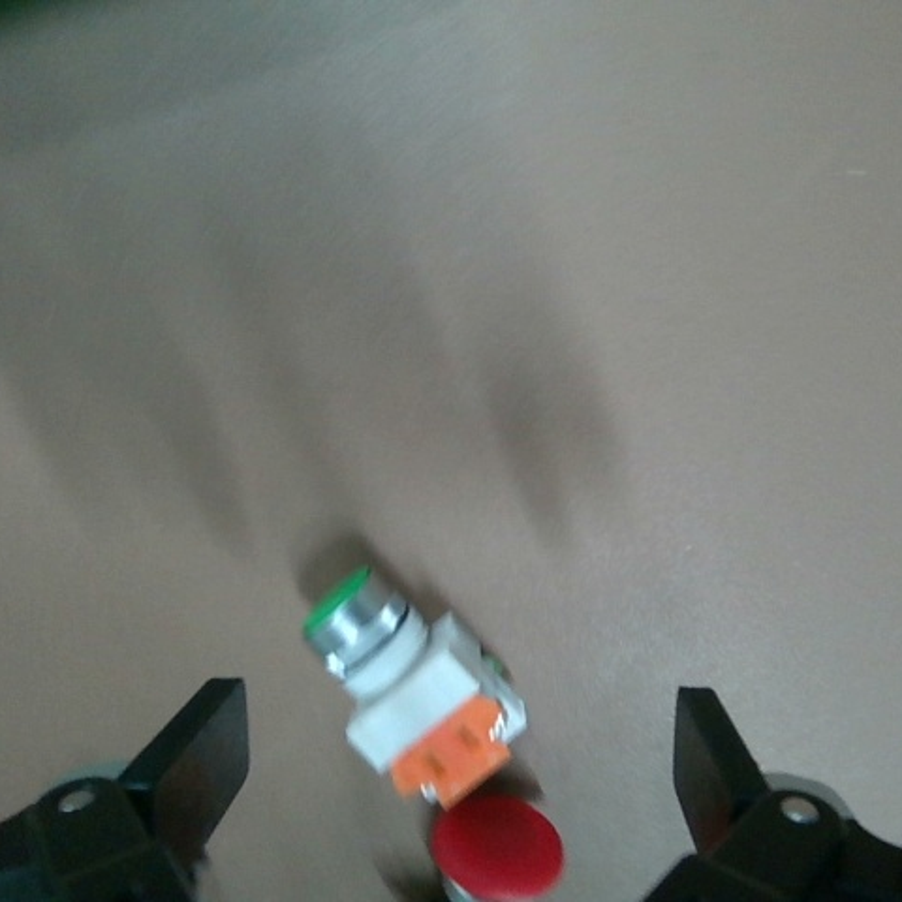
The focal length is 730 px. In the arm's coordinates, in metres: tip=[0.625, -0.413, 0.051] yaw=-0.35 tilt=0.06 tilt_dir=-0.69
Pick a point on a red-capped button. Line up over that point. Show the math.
Red-capped button: at (497, 848)
Going straight down, the gripper lands at: (463, 686)
Error right in the picture: about 0.007 m
Error up in the picture: about -0.053 m
Picture right, in the arm's axes = (cos(yaw), sin(yaw)) = (cos(-0.35), sin(-0.35)) = (0.939, -0.343)
Picture up, in the arm's axes = (-sin(yaw), cos(yaw)) = (0.343, 0.939)
Move = error right * picture right + error up * picture up = 0.007 * (0.939, -0.343) + (-0.053) * (0.343, 0.939) = (-0.012, -0.052) m
Goal = tip + move = (0.625, -0.413) + (-0.012, -0.052) = (0.613, -0.465) m
Distance to move = sqrt((-0.012)^2 + (-0.052)^2) = 0.053 m
Lined up before moving (within 0.02 m)? 0.053 >= 0.02, so no
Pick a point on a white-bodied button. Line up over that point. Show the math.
White-bodied button: at (412, 683)
Going straight down, the gripper lands at: (463, 686)
Error right in the picture: about -0.013 m
Error up in the picture: about 0.001 m
Picture right, in the arm's axes = (cos(yaw), sin(yaw)) = (cos(-0.35), sin(-0.35)) = (0.939, -0.343)
Picture up, in the arm's axes = (-sin(yaw), cos(yaw)) = (0.343, 0.939)
Move = error right * picture right + error up * picture up = -0.013 * (0.939, -0.343) + 0.001 * (0.343, 0.939) = (-0.012, 0.005) m
Goal = tip + move = (0.625, -0.413) + (-0.012, 0.005) = (0.613, -0.408) m
Distance to move = sqrt((-0.012)^2 + 0.005^2) = 0.013 m
Lined up before moving (within 0.02 m)? 0.013 < 0.02, so yes
